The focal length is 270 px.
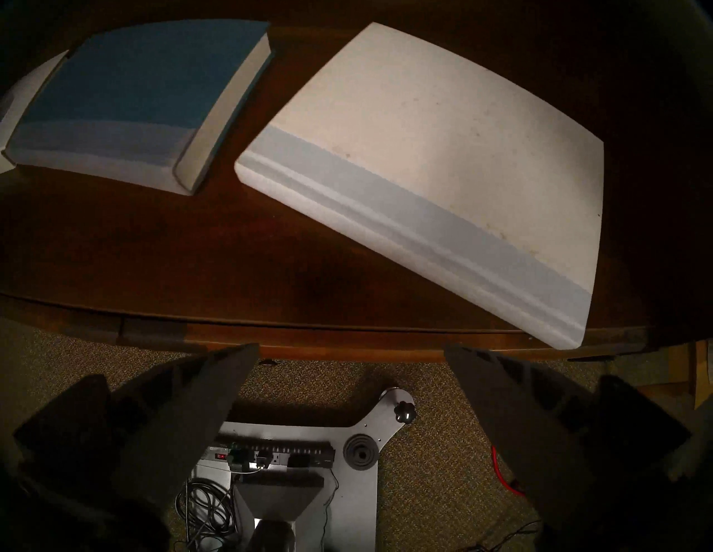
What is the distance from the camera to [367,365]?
88.0 cm

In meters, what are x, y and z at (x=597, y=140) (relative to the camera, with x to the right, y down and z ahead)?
(0.219, -0.119, 0.196)

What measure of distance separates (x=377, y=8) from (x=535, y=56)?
18.3 cm

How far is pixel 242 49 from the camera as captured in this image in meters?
0.174

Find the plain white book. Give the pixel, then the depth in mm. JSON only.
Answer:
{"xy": [436, 162], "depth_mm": 170}

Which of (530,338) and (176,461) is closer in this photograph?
(176,461)

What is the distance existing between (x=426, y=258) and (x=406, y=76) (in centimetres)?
14.9

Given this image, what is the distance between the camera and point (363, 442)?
719 mm

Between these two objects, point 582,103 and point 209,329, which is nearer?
point 209,329

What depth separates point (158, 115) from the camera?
15.4cm

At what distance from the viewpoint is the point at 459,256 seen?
15.4 centimetres

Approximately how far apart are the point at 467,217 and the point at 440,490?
100.1cm

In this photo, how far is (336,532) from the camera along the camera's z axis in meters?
0.652

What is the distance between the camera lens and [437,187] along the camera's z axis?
0.165 m

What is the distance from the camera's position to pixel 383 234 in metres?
0.154

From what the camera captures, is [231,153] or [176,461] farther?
[231,153]

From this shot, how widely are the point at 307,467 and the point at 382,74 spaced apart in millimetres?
839

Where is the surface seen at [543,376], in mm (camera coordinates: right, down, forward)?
(54, 29, 69)
